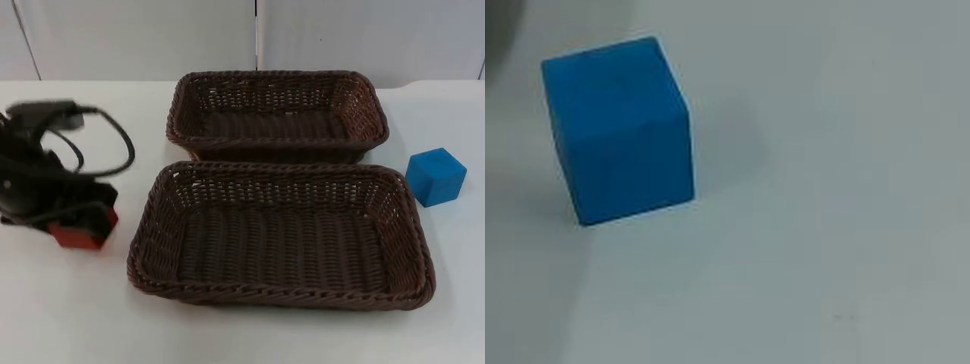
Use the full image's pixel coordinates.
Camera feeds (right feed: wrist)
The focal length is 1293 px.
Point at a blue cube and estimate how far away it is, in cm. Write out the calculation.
Pixel: (615, 130)
Edge pixels: (603, 48), (641, 214)
Size in the image = sqrt((641 - 603)^2 + (214 - 48)^2) = 170 px
Real size: about 6.8 cm
Depth = focal length * real size / size in the image = 1293 * 6.8 / 170 = 51.7 cm
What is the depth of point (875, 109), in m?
0.562
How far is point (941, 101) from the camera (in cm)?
56.5
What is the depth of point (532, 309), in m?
0.497
